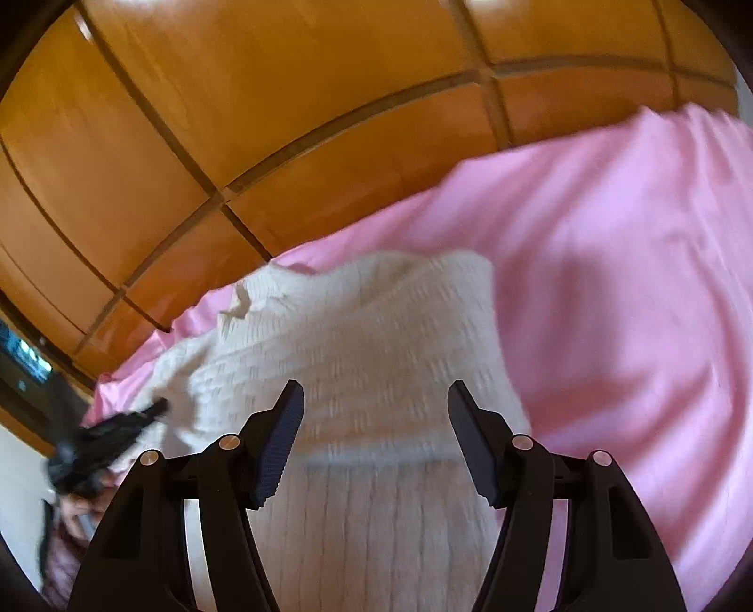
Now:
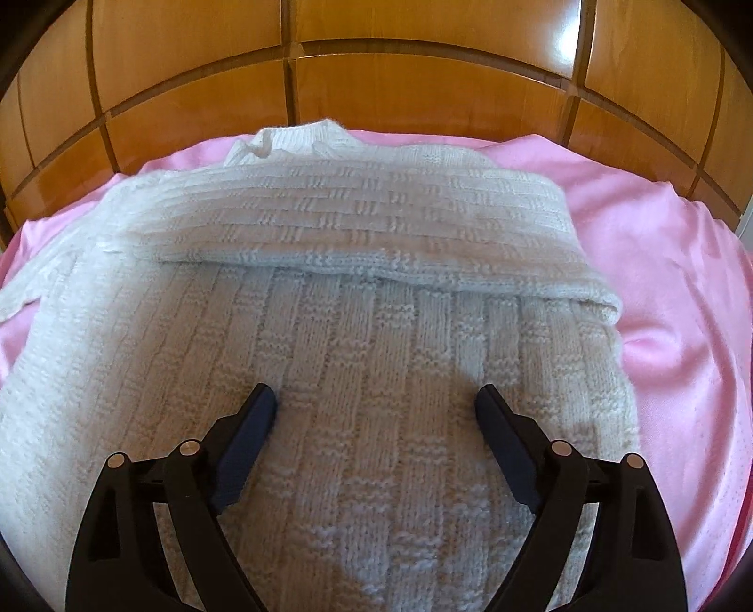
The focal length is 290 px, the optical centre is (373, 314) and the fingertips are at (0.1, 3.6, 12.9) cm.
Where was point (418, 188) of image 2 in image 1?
[349, 343]
